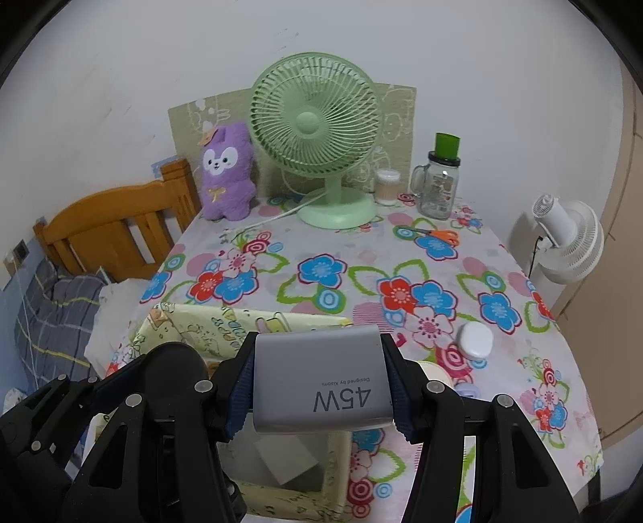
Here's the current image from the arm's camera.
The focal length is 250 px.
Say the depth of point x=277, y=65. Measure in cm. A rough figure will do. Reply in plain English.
Measured from the camera, point x=277, y=65 is 26 cm away.
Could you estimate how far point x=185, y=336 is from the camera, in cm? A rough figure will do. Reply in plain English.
The z-distance from the camera to point x=185, y=336 is 23 cm.
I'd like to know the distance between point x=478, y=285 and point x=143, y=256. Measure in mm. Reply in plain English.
The Euclidean distance from point x=478, y=285 to point x=143, y=256 measures 956 mm.
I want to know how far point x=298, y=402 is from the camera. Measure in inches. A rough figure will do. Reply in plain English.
Looking through the camera, point x=298, y=402 is about 3 in away.
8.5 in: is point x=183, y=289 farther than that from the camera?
yep
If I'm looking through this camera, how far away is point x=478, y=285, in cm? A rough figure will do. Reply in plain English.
Point x=478, y=285 has a depth from the camera of 34 cm.
